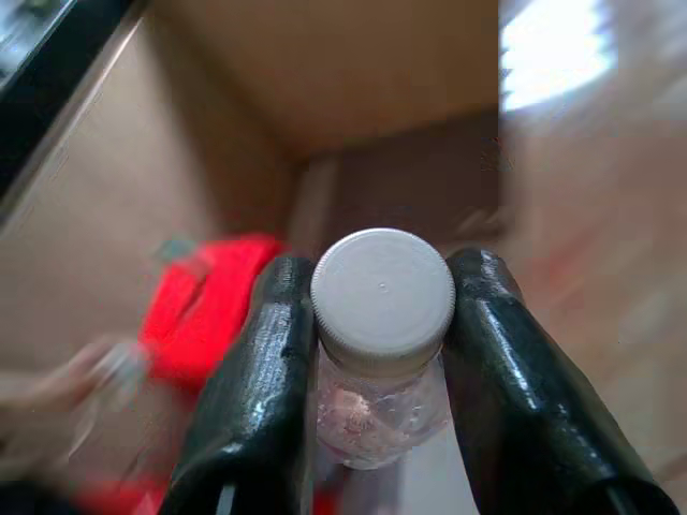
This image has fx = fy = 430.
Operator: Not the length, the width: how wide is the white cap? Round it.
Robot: 3 cm
